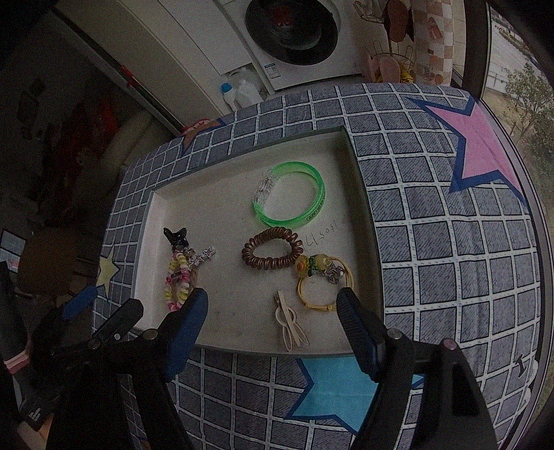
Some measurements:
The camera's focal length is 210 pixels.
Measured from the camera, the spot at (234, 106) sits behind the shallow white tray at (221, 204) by 0.852 meters.
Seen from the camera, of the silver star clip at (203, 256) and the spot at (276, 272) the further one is the silver star clip at (203, 256).
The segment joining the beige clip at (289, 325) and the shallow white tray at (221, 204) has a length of 0.164 meters.
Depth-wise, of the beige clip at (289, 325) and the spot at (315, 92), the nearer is the beige clip at (289, 325).
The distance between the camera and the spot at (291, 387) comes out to 0.161 meters.
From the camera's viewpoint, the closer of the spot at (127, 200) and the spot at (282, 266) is the spot at (282, 266).
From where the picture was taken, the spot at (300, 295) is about 0.182 meters away.
